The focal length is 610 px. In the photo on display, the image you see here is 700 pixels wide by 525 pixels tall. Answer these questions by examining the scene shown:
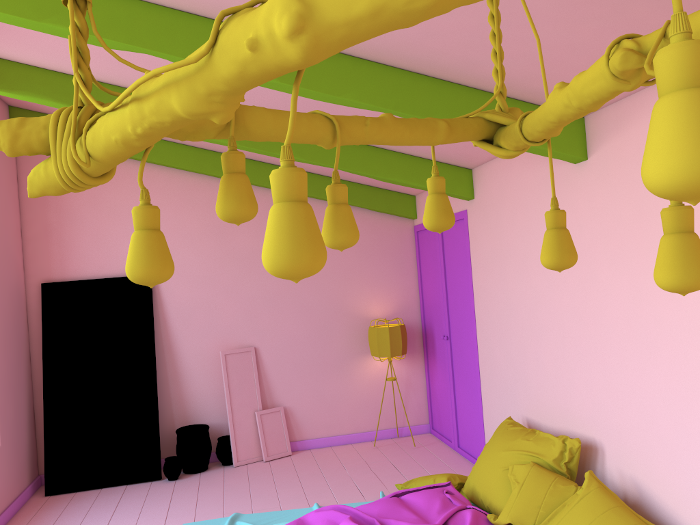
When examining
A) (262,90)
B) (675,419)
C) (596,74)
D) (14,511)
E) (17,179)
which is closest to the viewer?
(596,74)

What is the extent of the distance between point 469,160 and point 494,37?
3.53 meters

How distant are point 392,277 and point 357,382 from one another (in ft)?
4.43

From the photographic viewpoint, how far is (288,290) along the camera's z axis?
7.21 metres

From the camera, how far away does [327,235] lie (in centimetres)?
158

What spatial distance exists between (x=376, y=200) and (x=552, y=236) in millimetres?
5664

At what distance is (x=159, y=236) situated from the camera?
130 cm

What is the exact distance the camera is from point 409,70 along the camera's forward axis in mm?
3698

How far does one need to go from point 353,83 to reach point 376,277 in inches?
158

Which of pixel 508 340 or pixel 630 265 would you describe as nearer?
pixel 630 265

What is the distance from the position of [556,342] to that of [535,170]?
1298mm

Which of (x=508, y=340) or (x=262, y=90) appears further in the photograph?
(x=508, y=340)

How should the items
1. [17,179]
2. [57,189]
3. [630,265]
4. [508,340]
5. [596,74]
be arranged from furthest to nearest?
[17,179] → [508,340] → [630,265] → [57,189] → [596,74]

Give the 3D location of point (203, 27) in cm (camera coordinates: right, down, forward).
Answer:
(-84, -138, 345)

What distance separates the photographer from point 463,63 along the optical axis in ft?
11.3

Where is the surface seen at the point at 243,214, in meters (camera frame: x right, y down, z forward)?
(-0.25, -0.13, 1.43)

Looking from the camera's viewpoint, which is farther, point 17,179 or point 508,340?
point 17,179

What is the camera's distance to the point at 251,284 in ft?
23.4

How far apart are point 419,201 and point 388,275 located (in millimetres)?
982

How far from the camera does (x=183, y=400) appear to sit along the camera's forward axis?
694cm

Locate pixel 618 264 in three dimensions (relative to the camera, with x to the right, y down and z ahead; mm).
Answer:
(1638, -32, 3701)

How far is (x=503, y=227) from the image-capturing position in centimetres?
517

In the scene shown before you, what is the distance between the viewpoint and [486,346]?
18.7 ft
